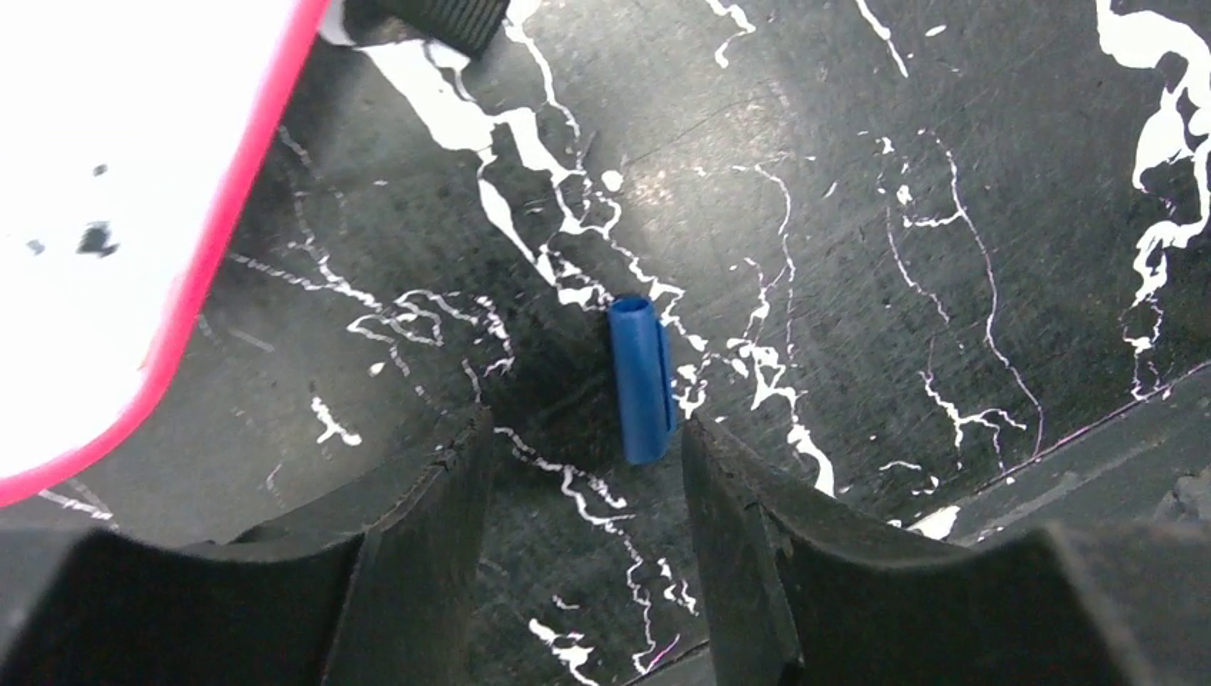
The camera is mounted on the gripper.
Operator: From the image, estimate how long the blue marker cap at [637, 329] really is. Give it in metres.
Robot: 0.042 m
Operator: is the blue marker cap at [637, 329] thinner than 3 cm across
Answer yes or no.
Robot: yes
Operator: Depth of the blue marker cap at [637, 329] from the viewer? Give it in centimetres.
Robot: 14.5 cm
